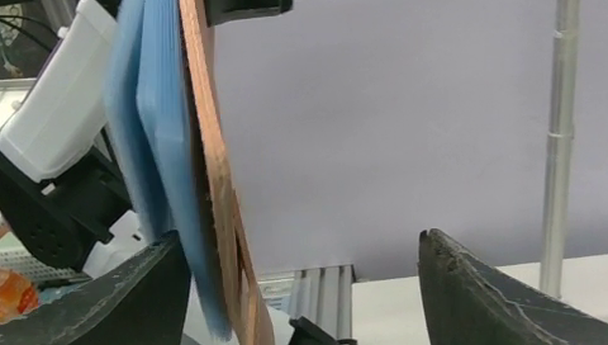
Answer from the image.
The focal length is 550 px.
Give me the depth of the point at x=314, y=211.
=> 813mm
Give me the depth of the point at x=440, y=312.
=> 125mm
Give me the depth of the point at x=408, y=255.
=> 833mm
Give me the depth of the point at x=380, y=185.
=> 783mm
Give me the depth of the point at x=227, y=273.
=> 139mm
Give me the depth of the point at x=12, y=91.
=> 612mm
